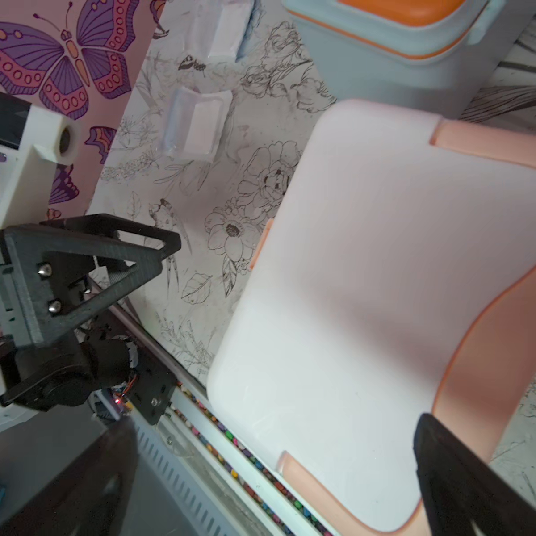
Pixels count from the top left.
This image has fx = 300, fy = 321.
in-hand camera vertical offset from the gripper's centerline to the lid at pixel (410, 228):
up 3 cm
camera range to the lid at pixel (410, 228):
16 cm
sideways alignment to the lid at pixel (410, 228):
right 7 cm
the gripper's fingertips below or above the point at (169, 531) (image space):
above
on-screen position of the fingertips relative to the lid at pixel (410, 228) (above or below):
below
